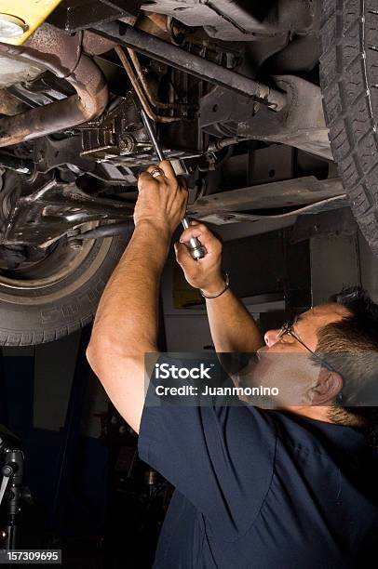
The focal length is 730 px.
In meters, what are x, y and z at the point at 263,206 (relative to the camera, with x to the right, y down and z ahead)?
(0.23, -0.24, 2.31)

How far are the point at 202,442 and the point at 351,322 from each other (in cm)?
48

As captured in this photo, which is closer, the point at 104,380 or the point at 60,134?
the point at 104,380

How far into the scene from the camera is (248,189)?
7.38 feet

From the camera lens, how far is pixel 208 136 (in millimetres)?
2010

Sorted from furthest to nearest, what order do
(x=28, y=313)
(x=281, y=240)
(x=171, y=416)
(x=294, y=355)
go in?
(x=281, y=240) > (x=28, y=313) > (x=294, y=355) > (x=171, y=416)

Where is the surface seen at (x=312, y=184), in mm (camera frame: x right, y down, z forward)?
(355, -288, 2111)

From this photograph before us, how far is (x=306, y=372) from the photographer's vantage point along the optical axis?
147 centimetres

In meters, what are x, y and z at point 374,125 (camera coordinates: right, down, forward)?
(0.33, -0.28, 1.29)

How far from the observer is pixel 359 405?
1.44m

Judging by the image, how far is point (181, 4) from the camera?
57.1 inches

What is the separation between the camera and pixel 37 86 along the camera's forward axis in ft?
6.18

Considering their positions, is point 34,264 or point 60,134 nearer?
point 60,134

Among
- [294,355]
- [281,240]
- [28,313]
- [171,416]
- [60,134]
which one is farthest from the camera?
[281,240]

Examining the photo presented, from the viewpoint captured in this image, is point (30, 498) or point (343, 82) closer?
point (343, 82)

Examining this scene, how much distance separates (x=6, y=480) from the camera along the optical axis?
118 inches

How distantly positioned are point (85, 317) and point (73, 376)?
2.82 metres

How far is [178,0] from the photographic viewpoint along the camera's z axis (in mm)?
1434

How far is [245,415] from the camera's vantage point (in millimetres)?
1272

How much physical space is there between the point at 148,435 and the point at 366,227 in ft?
1.84

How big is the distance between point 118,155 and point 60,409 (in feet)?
13.8

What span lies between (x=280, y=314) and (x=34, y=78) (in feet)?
6.49

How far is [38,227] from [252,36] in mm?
1169
